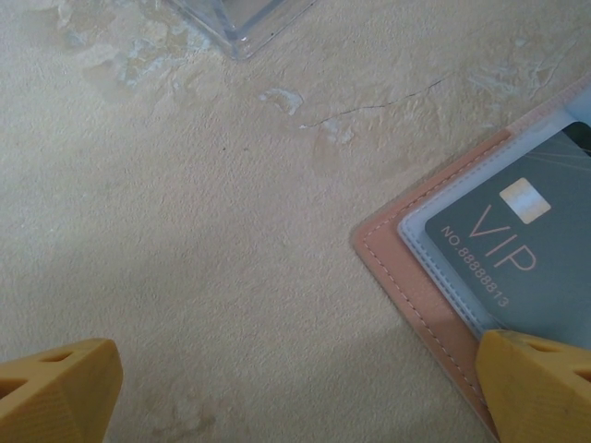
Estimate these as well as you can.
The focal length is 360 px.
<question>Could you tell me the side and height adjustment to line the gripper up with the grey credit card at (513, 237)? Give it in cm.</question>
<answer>Slide 6.0 cm to the right and 2.5 cm up.</answer>
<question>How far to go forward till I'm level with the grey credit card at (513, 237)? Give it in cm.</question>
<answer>About 1.7 cm, forward only.</answer>
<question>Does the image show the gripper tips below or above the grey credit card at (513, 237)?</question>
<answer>In the image, the gripper tips are below the grey credit card at (513, 237).</answer>
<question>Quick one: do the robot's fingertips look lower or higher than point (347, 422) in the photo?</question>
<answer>In the photo, the robot's fingertips appear higher than point (347, 422).</answer>
